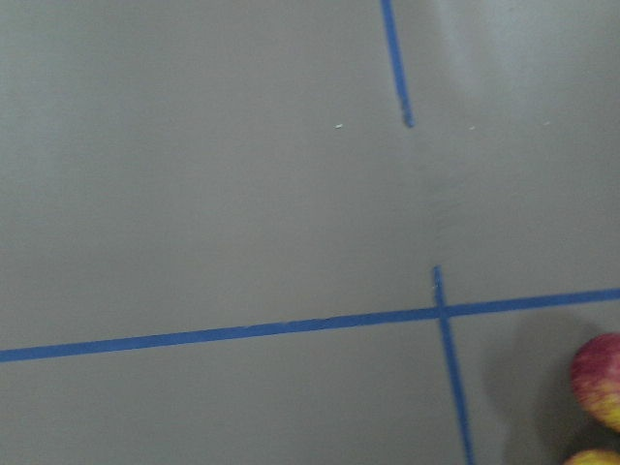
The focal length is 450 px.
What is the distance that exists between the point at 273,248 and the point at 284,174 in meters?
0.067

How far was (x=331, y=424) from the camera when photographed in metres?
0.368

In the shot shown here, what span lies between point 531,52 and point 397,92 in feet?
0.430

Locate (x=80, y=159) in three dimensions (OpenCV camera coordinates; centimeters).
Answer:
(-20.9, -6.9, 41.0)

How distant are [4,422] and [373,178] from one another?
0.377 metres

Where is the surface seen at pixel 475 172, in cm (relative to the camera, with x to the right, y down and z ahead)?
(14.6, -5.5, 39.8)

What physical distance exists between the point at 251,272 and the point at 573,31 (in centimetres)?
37.3

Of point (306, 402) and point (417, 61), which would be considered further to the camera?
point (417, 61)

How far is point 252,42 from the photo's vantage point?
423mm

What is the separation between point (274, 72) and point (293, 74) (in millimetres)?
17

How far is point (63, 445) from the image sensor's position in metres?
0.372

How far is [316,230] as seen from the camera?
39.4 centimetres

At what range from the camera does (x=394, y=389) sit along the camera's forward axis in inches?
14.60

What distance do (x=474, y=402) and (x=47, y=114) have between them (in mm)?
455

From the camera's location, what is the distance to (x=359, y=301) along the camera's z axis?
383mm

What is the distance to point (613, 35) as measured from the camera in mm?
418

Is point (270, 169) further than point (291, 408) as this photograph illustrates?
Yes

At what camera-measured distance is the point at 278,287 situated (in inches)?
15.25

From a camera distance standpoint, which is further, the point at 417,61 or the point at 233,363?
the point at 417,61

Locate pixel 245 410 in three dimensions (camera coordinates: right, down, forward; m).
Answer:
(-0.053, 0.146, 0.372)

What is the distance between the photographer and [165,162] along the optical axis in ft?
1.337
